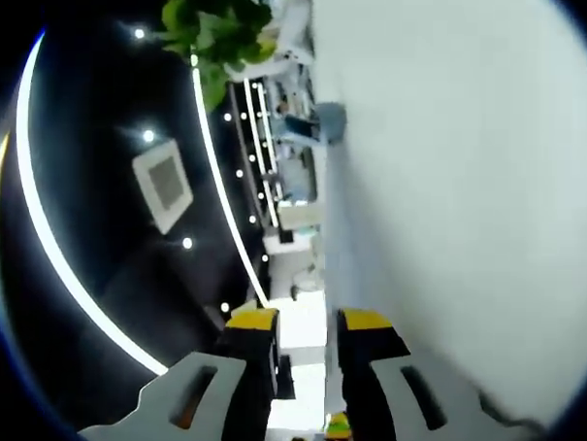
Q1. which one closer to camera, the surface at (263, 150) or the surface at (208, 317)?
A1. surface at (208, 317)

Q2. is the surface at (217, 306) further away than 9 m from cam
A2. No.

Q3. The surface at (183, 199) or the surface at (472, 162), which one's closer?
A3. surface at (472, 162)

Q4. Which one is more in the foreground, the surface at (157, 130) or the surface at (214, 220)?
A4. surface at (157, 130)

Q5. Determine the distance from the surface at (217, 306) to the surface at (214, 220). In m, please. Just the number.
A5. 1.76

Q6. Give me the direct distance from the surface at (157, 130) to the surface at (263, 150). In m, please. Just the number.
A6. 3.81

